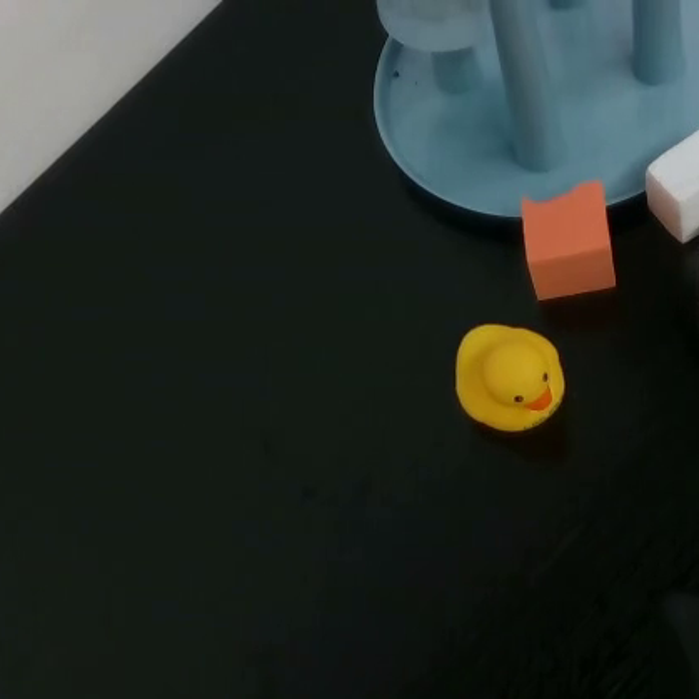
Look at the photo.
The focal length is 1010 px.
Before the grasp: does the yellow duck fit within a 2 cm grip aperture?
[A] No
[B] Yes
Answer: [A]
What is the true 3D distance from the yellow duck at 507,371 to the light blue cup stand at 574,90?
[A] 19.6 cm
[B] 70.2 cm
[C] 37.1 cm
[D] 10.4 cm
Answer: [A]
